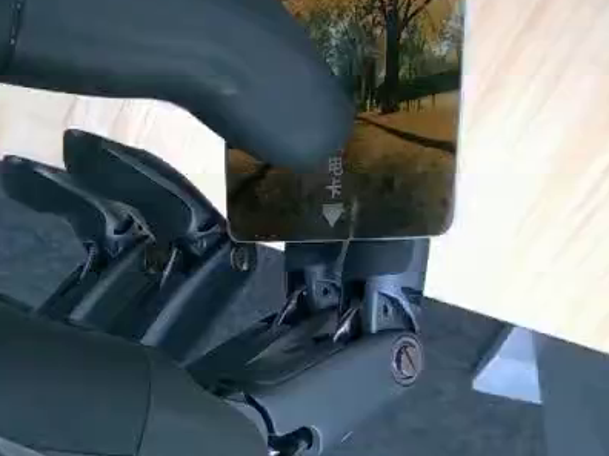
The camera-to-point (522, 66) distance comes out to 10.8 inches.
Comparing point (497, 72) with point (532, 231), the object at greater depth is point (532, 231).
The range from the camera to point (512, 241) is 12.8 inches.
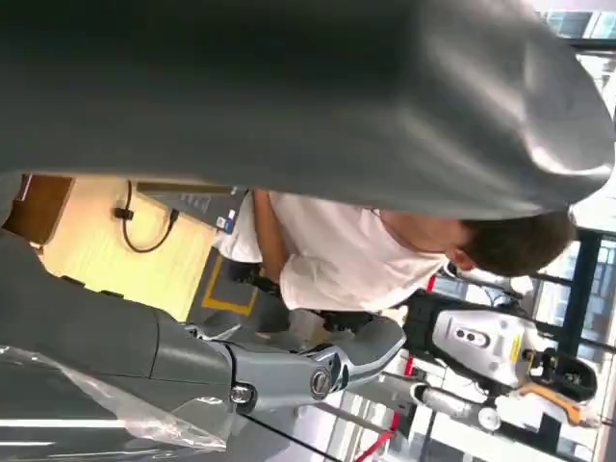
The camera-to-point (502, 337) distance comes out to 63.4 inches.
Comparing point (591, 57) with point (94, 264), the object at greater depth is point (591, 57).
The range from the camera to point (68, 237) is 18.3 inches.
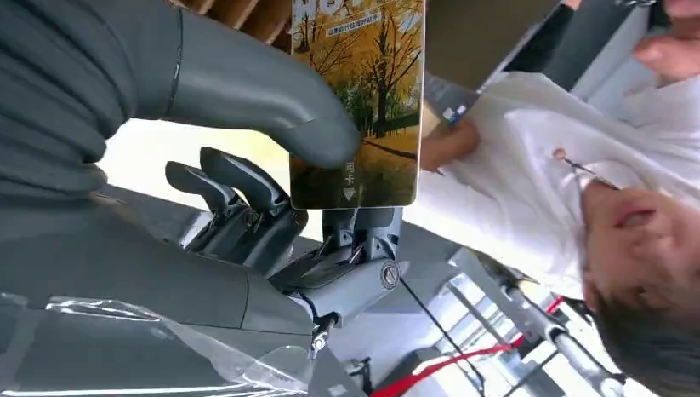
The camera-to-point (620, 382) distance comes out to 54.6 inches.
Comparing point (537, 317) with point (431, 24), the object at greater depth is point (537, 317).
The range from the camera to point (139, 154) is 16.7 inches.
